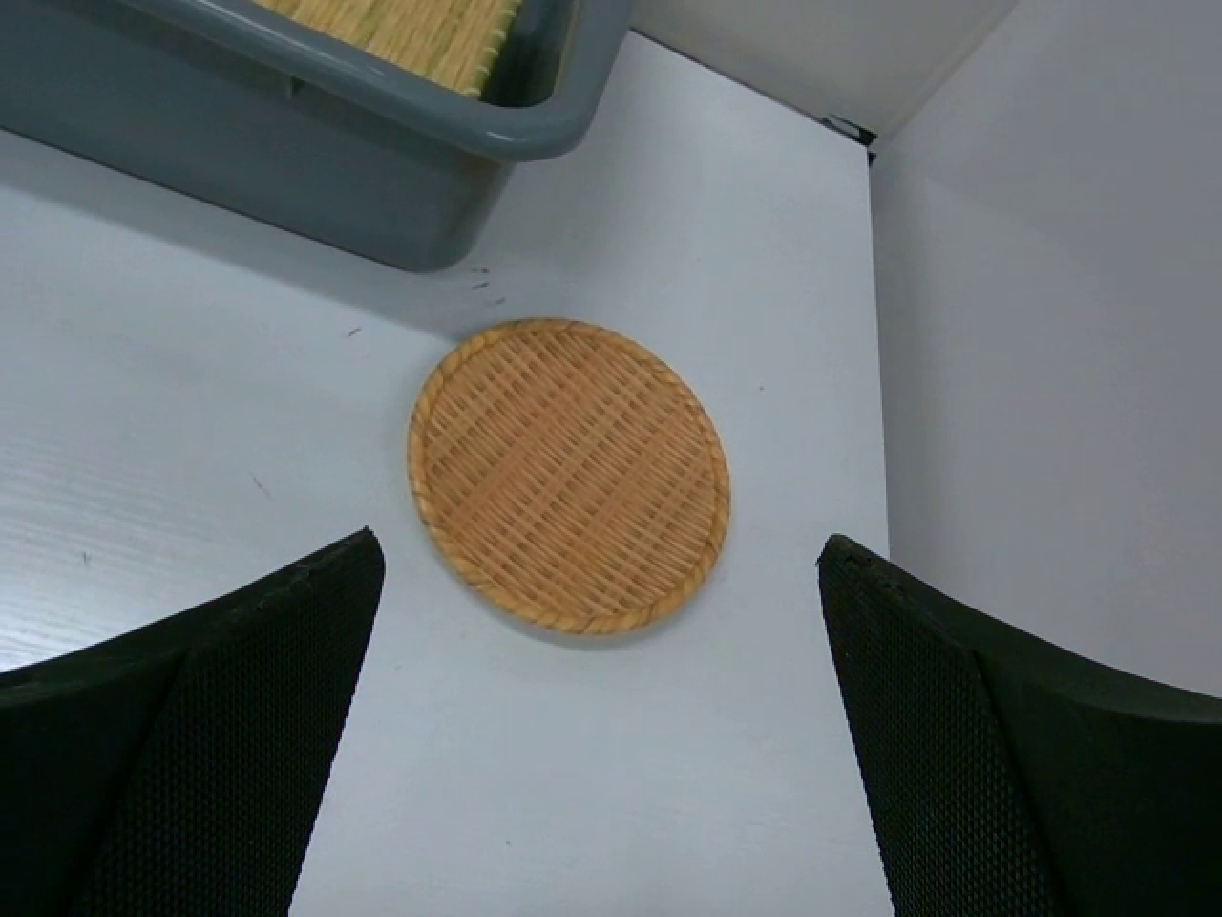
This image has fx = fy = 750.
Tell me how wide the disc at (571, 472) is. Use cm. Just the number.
18

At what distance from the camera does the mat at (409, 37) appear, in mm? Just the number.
461

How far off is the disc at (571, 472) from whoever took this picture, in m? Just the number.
0.40

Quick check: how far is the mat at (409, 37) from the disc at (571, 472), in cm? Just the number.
30

